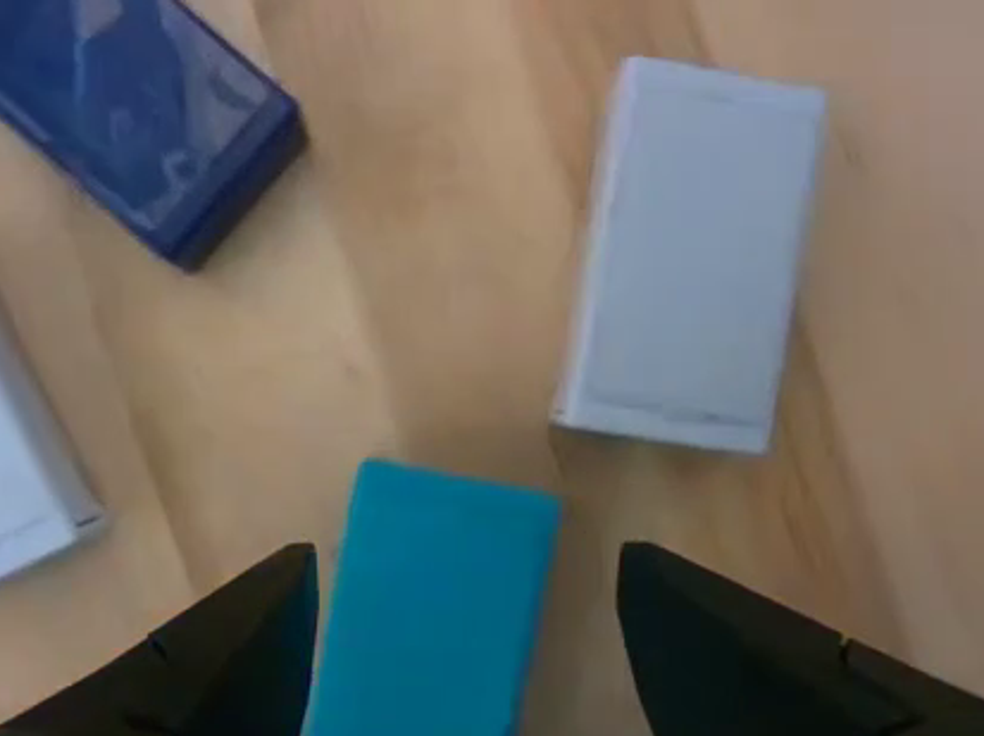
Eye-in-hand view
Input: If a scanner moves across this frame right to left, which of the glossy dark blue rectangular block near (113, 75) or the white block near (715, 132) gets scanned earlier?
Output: the white block
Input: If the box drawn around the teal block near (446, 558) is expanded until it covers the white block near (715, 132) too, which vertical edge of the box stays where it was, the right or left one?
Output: left
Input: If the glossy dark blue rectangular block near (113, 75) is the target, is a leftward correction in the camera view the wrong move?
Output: no
